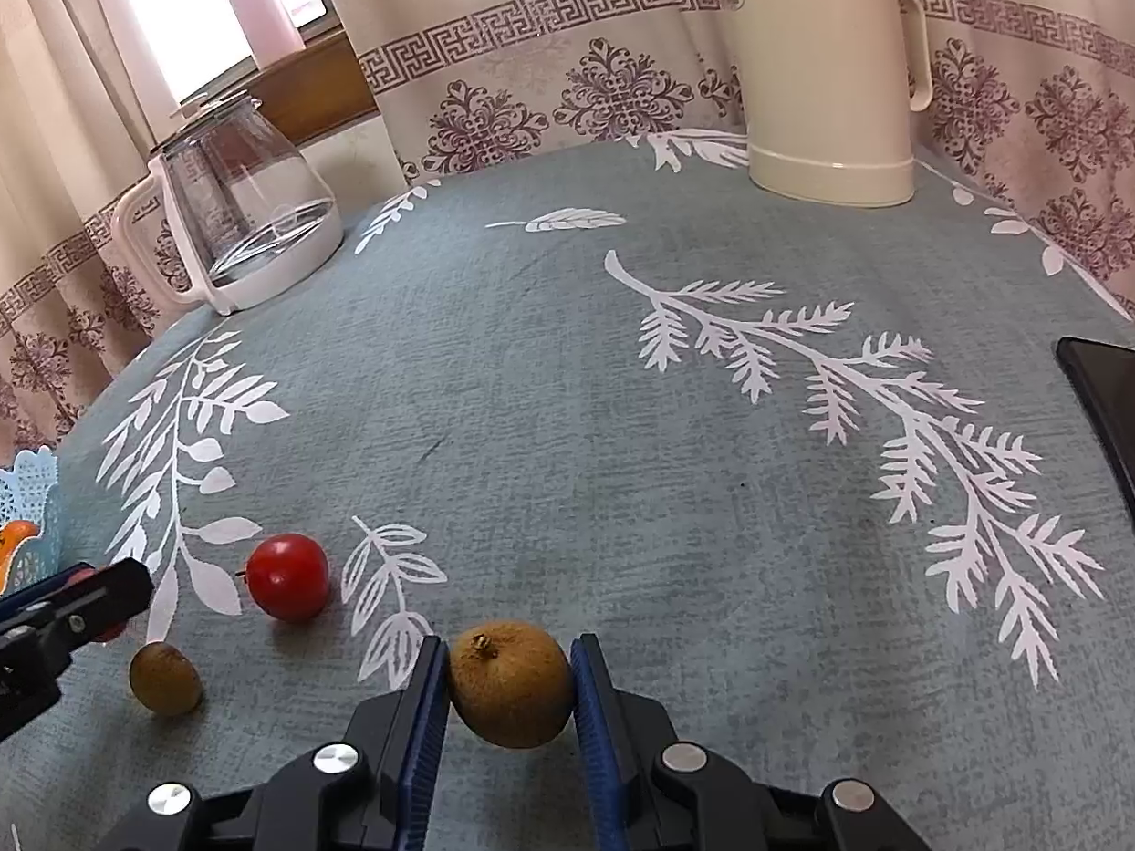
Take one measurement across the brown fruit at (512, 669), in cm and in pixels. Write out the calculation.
Physical size ≈ 2.6 cm
Edges: (512, 620), (512, 747)
Size in pixels = 747 − 620 = 127 px
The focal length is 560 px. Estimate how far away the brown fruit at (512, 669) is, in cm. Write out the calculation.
Depth = focal length × physical size ÷ size in pixels = 560 × 2.6 ÷ 127 = 11.5 cm
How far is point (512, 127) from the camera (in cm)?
50.3
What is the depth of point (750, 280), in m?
0.232
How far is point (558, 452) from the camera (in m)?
0.195
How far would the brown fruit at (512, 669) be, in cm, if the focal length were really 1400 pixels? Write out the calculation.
Depth = focal length × physical size ÷ size in pixels = 1400 × 2.6 ÷ 127 = 28.7 cm
